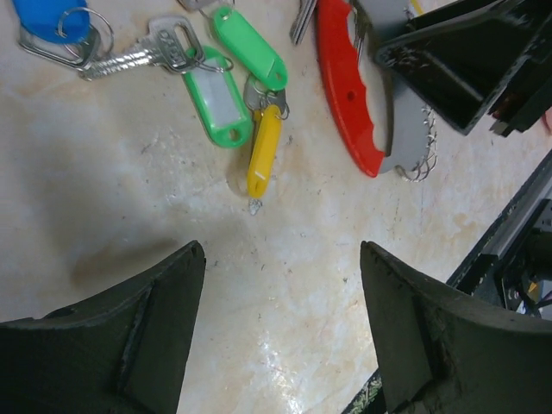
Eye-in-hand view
So that the arms' paths don't cross, which object should the left-hand arm in the image handle, the yellow key at (269, 131) or the blue key at (39, 15)?
=> the blue key
Mirror the photo across its vertical centre line. From the silver key at (158, 49), which way is the yellow key at (269, 131) now, right or left?
=> left
Suppose the blue key at (39, 15) and the yellow key at (269, 131) were aligned directly in front of the lens, one behind the other. Which would be hidden, the blue key at (39, 15) or the yellow key at (269, 131)?
=> the yellow key
In a per-half count of items, which half's total, right or left, does the blue key at (39, 15) not add to?
=> right
